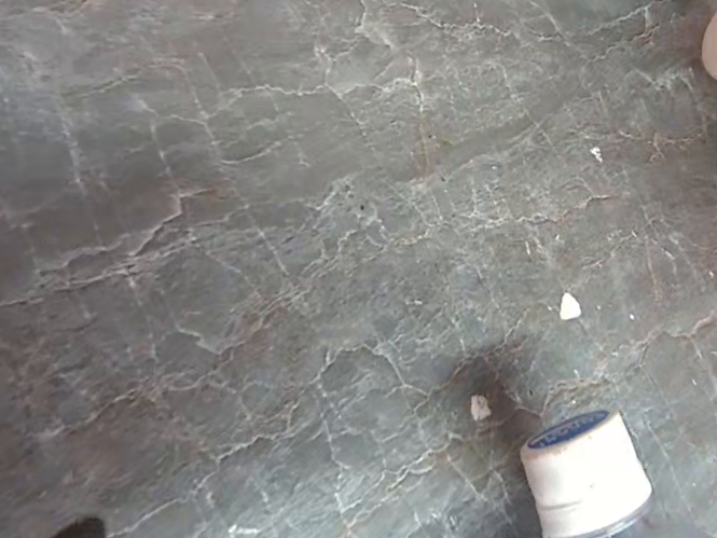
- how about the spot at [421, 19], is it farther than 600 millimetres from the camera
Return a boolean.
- false
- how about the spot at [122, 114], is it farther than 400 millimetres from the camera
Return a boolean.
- false
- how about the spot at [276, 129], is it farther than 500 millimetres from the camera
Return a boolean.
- false
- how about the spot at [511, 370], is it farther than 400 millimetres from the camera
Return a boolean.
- false
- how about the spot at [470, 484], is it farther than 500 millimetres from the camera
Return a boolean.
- false
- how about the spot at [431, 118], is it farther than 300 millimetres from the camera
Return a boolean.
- false
